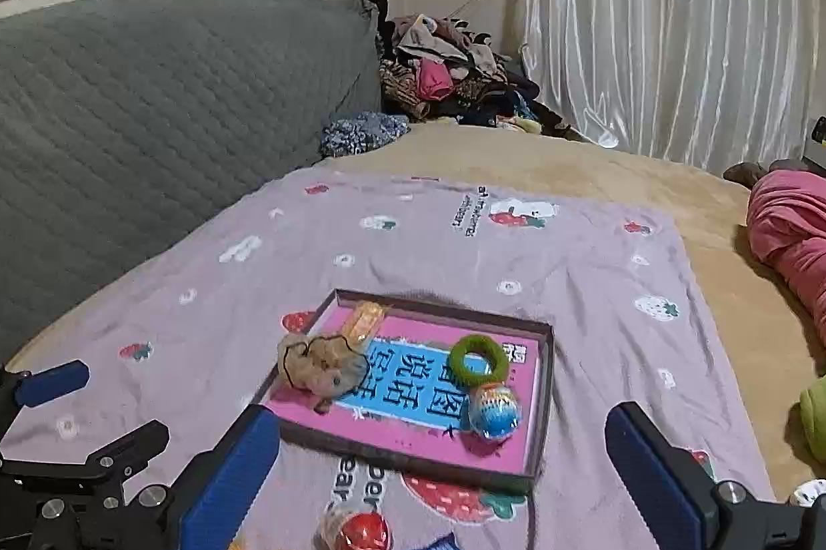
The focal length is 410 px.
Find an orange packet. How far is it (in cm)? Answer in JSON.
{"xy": [363, 321], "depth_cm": 51.0}
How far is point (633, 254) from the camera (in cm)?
71.6
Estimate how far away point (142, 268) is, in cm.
62.6
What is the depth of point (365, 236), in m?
0.733
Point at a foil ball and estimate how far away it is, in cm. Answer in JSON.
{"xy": [493, 409], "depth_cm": 37.7}
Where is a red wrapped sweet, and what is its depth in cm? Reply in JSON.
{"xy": [362, 541], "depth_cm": 26.0}
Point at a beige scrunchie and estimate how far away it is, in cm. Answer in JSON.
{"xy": [322, 361], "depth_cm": 43.5}
